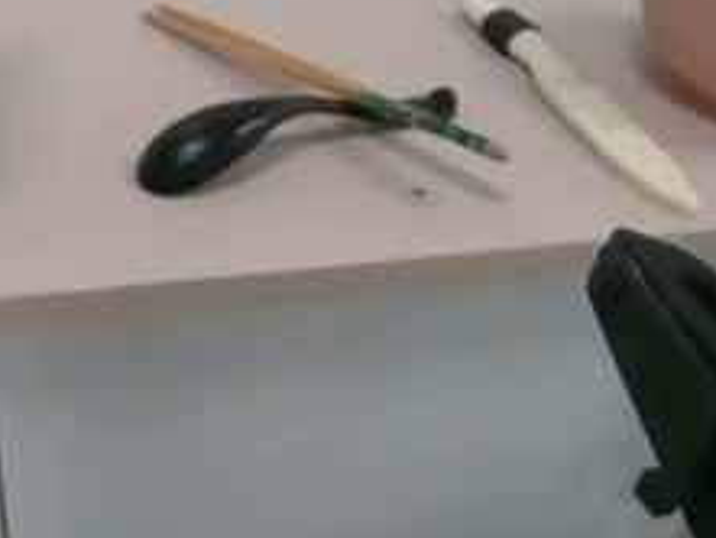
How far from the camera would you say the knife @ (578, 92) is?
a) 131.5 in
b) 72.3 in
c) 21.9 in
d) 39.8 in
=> c) 21.9 in
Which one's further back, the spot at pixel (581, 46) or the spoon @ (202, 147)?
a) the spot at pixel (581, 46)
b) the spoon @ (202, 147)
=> a) the spot at pixel (581, 46)
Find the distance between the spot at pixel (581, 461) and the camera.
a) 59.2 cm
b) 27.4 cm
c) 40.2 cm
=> a) 59.2 cm
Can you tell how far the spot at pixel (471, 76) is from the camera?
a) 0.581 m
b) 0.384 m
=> a) 0.581 m
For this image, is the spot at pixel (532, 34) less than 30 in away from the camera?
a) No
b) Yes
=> b) Yes
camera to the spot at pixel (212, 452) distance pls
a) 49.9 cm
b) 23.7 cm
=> a) 49.9 cm
